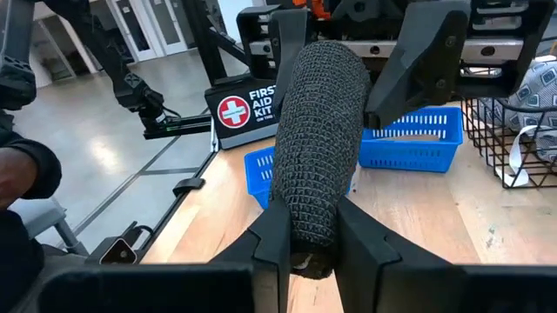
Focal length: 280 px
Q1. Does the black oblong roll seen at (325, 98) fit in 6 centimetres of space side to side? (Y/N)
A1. Y.

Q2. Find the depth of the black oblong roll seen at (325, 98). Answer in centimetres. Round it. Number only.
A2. 11

